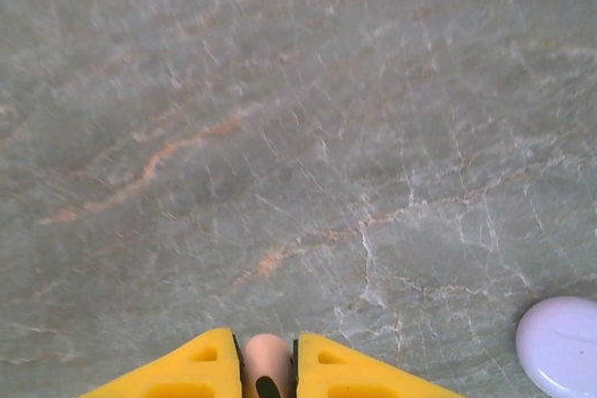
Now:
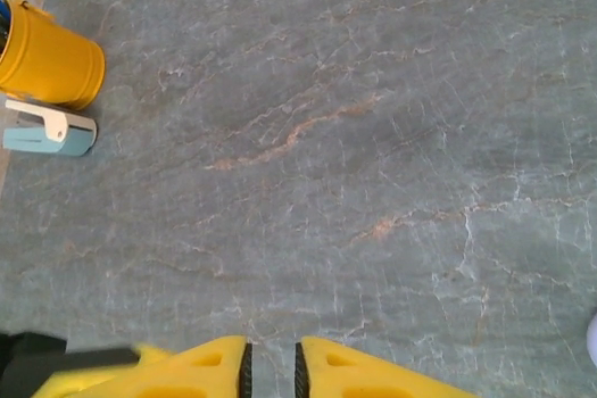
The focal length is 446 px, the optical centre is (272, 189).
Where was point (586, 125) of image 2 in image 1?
[466, 115]
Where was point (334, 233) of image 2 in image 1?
[212, 279]
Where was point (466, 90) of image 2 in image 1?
[339, 93]
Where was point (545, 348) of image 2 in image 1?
[475, 374]
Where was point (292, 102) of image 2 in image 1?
[146, 129]
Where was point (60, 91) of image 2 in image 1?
out of view
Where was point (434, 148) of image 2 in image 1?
[315, 160]
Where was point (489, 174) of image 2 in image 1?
[379, 181]
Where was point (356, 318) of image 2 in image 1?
hidden
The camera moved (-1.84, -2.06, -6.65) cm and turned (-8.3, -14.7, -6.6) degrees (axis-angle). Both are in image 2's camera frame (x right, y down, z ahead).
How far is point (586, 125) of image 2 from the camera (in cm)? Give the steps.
Match in image 1: (466, 115)
Lens distortion: small
Without the rotation = (466, 115) rotated by (8.3, 14.7, 6.6) degrees = (647, 63)
Disparity in y = 63 - 125 = -62 px
Pixels from centre = 63 - 189 = -126 px
Depth = (focal length · move down - pixels from centre · move ahead) / disparity = (446 · (-2.06) - (-126) · (-6.65)) / (-62) = (-918.76 - 837.9) / (-62) = -1756.66 / (-62) = 28.3 cm
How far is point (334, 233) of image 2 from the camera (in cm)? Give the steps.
Match in image 1: (212, 279)
Lens distortion: small
Without the rotation = (212, 279) rotated by (8.3, 14.7, 6.6) degrees = (321, 212)
Disparity in y = 212 - 233 = -21 px
Pixels from centre = 212 - 189 = 23 px
Depth = (focal length · move down - pixels from centre · move ahead) / disparity = (446 · (-2.06) - 23 · (-6.65)) / (-21) = (-918.76 - (-152.95)) / (-21) = -765.81 / (-21) = 36.5 cm
